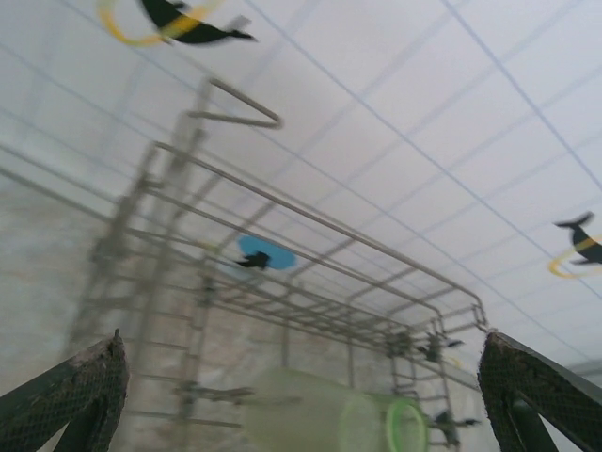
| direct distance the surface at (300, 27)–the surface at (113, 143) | 23.0 centimetres |
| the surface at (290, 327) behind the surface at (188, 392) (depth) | 12.6 centimetres |
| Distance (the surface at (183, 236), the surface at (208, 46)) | 24.4 centimetres |
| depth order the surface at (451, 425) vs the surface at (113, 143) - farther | the surface at (451, 425) |
